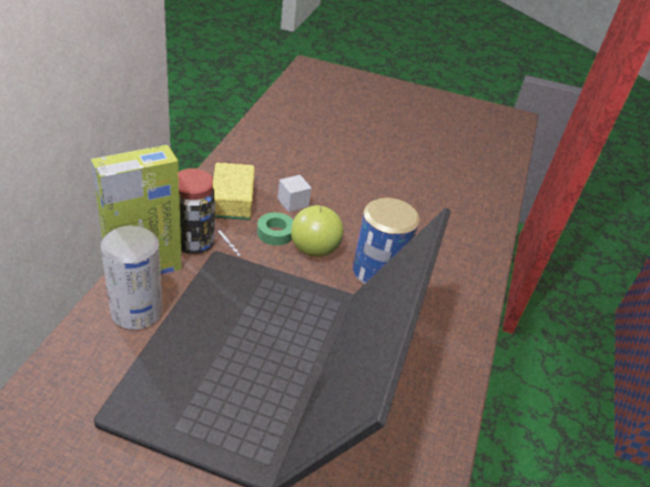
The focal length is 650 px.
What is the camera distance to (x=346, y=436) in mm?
568

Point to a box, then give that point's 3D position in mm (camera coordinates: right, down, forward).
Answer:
(141, 198), at (-226, -56, 794)

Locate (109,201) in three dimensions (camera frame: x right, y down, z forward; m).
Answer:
(-0.260, -0.051, 0.773)

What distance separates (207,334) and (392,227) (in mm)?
273

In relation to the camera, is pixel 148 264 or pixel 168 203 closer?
pixel 148 264

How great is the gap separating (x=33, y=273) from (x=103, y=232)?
0.579 metres

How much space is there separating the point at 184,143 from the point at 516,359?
60.70 inches

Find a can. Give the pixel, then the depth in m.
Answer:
(383, 235), 0.860 m

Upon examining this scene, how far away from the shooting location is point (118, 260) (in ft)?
2.401

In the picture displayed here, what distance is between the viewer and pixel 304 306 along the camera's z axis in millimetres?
862

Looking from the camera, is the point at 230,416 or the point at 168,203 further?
the point at 168,203

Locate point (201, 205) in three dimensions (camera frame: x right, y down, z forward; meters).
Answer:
(-0.166, -0.050, 0.871)

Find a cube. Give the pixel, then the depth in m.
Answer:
(294, 193), 1.016 m

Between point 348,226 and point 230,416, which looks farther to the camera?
point 348,226

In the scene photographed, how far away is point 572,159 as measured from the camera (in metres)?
1.813

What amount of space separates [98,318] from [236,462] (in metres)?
0.277

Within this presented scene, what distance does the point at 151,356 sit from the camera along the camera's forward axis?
0.767 m

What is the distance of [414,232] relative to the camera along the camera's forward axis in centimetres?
87.2

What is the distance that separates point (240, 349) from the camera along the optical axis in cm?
79.2

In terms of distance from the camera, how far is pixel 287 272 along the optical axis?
0.927 metres
